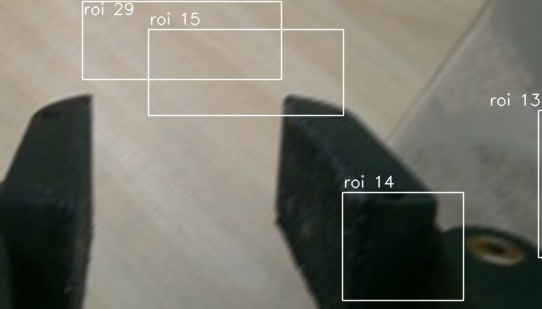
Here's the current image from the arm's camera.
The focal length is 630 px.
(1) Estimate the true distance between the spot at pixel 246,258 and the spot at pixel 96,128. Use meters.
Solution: about 0.055 m
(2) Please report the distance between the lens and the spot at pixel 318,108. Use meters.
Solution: about 0.101 m
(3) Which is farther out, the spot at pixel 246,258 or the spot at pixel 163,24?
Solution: the spot at pixel 163,24
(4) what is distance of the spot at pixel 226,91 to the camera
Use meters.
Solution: about 0.194 m
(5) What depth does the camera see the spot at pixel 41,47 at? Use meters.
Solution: about 0.185 m
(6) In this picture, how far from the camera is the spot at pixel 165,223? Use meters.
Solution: about 0.165 m
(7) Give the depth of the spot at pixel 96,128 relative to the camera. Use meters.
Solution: about 0.175 m
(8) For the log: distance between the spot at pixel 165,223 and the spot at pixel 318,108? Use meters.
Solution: about 0.078 m
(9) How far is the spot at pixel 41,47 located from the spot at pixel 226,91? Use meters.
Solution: about 0.059 m
